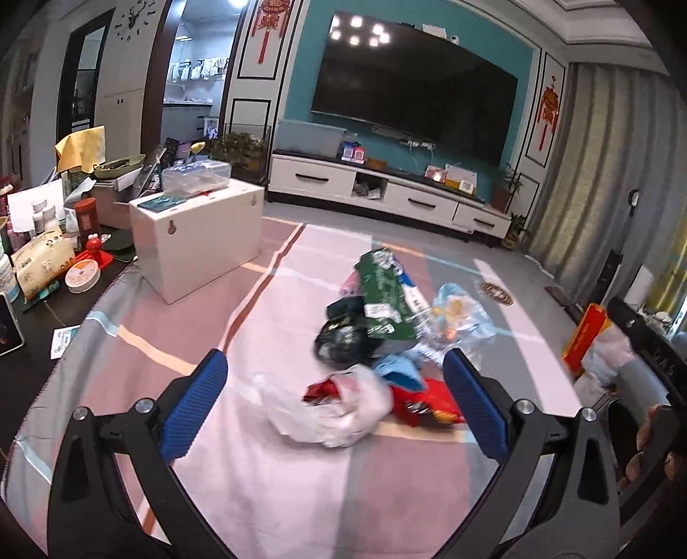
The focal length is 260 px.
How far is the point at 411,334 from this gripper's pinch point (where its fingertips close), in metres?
0.134

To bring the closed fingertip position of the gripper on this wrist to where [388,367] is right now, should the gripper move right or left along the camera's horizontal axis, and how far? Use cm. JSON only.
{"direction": "right", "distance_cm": 4.4}

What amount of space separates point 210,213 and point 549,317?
74.88 inches

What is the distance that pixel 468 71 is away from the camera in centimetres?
146.8

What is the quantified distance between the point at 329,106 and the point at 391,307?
1993 millimetres

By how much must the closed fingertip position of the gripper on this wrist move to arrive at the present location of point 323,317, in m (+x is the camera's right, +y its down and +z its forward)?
(-0.013, 0.017, 0.209)

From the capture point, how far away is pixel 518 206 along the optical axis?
6.992ft

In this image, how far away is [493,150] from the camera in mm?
1837

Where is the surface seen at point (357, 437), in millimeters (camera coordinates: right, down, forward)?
(19, 129, 185)

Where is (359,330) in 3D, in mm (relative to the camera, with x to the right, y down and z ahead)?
(25, 54, 261)

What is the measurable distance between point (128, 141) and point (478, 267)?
3051mm

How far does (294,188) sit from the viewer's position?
1.829 m

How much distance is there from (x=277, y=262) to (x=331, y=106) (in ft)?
5.997

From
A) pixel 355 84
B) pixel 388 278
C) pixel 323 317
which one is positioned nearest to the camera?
pixel 388 278

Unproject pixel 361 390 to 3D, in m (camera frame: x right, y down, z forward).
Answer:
(0.021, 0.087, 0.189)

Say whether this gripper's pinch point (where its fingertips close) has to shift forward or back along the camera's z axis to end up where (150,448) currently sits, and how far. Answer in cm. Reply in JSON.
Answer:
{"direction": "back", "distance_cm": 8.6}

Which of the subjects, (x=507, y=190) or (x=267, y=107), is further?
(x=507, y=190)

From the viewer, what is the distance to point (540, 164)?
73.89 inches

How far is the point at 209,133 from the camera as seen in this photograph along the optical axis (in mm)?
3088

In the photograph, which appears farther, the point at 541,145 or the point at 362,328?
the point at 541,145

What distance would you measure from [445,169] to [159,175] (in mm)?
2165

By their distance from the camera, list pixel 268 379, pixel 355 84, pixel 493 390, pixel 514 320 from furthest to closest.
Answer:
pixel 355 84
pixel 514 320
pixel 268 379
pixel 493 390

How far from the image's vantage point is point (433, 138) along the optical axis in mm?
1835

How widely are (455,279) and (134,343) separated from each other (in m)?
0.553

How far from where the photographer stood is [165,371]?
214 millimetres

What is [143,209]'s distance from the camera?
0.803ft

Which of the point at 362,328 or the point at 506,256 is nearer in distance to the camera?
the point at 362,328
